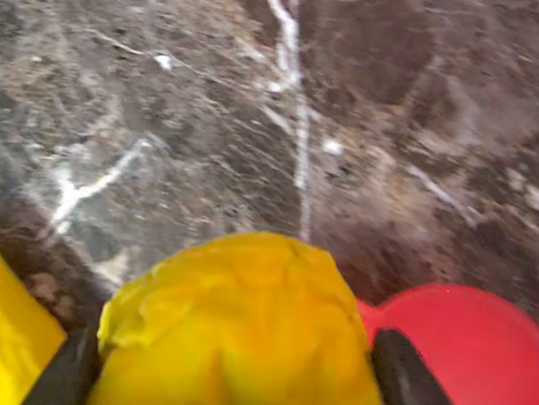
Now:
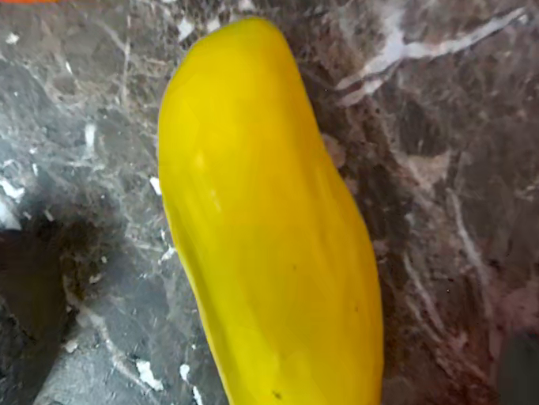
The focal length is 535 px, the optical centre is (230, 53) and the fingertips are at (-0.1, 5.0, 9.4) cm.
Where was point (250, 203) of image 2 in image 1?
out of view
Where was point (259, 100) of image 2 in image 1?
out of view
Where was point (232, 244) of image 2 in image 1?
out of view
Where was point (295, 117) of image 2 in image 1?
out of view
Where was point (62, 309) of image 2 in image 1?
out of view
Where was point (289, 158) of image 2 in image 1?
out of view
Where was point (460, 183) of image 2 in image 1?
[137, 267]
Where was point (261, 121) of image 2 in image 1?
out of view
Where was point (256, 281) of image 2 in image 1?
out of view
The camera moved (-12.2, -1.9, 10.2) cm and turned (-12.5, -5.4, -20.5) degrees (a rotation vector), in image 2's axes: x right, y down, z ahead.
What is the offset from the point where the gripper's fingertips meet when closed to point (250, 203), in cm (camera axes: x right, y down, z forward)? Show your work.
Match in image 1: out of view, so can't triangulate
Depth: about 14.1 cm
Right of the camera: about 0.5 cm
Down from the camera: about 3.7 cm
From the fingertips = (right, down, depth) - fingertips = (0.5, 3.7, 14.1) - (-0.1, 5.0, 9.4) = (0.6, -1.3, 4.7) cm
Would the fingertips close on that exact spot? no
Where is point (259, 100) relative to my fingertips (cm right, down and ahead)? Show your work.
Match in image 1: out of view, so can't triangulate
Depth: about 14.7 cm
Right of the camera = (x - centre x) * depth / focal length = (259 - 230) * 14.7 / 535 = 0.8 cm
Down from the camera = (y - centre y) * depth / focal length = (100 - 53) * 14.7 / 535 = 1.3 cm
From the fingertips = (right, down, depth) - fingertips = (0.8, 1.3, 14.7) - (-0.1, 5.0, 9.4) = (0.9, -3.7, 5.3) cm
Would the fingertips close on that exact spot? no
